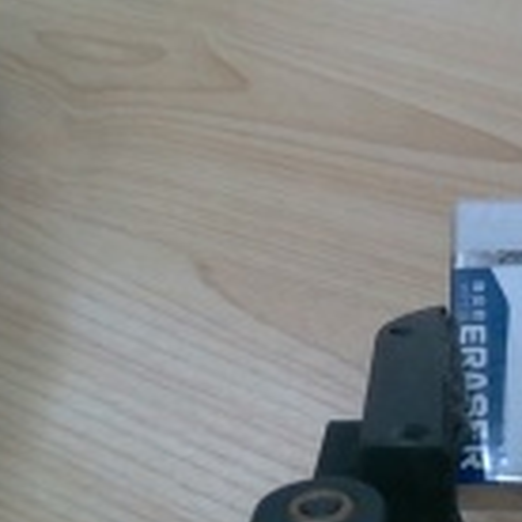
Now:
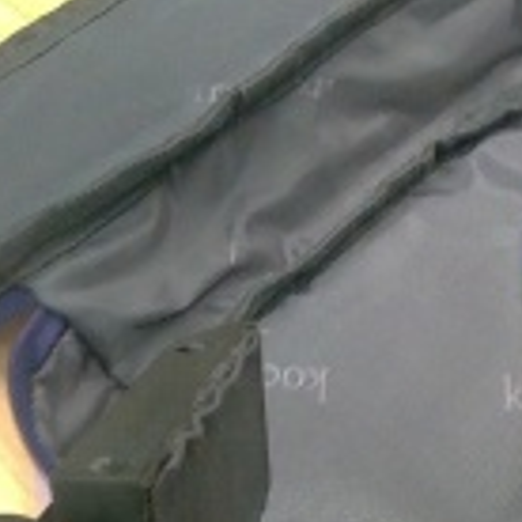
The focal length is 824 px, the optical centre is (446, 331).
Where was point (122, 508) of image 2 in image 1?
on the gripper
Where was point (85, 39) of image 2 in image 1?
out of view
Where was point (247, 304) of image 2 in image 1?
out of view
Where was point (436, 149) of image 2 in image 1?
out of view
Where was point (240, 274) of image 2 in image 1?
out of view
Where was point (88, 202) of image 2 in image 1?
out of view
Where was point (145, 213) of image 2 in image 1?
out of view
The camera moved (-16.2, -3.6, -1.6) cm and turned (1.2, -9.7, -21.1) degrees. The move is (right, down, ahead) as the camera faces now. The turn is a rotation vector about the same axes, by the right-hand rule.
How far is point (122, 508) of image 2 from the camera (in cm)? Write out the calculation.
Same point in image 1: it moves with the camera, so can't triangulate
Estimated depth: about 6.7 cm
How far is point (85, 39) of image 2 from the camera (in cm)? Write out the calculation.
Same point in image 1: out of view, so can't triangulate
Estimated depth: about 23.3 cm
